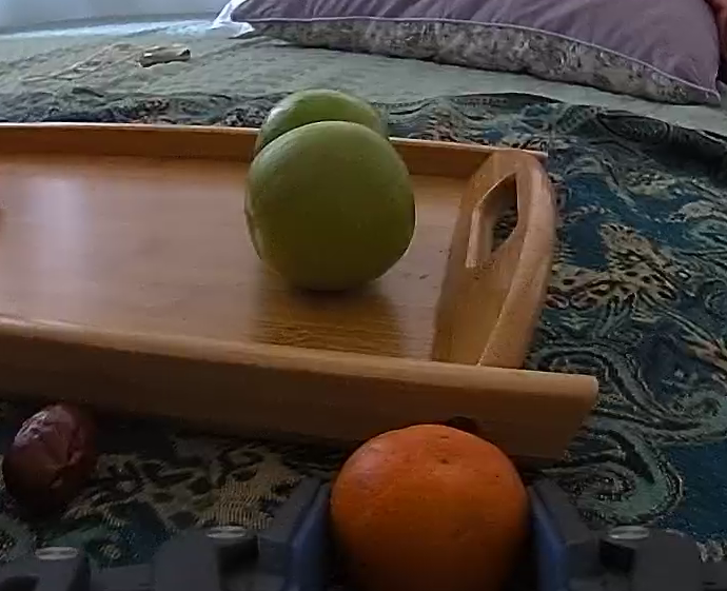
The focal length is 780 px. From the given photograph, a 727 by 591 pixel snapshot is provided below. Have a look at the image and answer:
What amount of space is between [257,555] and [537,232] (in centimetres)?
16.5

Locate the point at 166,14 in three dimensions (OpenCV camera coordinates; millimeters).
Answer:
(-462, -647, 1705)

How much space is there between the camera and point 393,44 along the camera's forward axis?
3.186ft

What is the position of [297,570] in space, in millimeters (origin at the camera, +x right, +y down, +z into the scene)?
(-9, 36, 99)

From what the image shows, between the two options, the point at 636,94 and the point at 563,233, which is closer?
the point at 563,233

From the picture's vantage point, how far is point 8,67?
90.7 centimetres

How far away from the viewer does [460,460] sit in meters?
0.126

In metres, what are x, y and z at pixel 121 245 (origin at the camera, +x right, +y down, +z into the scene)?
(-0.096, -0.020, 0.304)

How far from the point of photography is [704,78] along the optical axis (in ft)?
2.590

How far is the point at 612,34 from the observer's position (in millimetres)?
828

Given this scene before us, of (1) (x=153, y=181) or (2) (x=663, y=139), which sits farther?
(2) (x=663, y=139)

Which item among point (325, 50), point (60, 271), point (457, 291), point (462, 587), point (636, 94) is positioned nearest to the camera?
point (462, 587)

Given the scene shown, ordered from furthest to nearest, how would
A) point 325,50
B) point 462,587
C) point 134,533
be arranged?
1. point 325,50
2. point 134,533
3. point 462,587

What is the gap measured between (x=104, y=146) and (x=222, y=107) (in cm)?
18.2

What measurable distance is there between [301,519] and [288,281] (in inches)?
6.46

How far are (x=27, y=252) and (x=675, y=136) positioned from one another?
40.1 centimetres

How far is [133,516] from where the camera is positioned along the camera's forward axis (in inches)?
6.62

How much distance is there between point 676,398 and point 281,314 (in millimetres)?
124

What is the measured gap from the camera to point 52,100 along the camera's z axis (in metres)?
0.615

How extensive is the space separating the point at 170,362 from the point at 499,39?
0.789 metres

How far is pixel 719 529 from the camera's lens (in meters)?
0.158

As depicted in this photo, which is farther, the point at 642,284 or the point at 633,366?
the point at 642,284

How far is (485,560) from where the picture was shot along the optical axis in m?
0.119
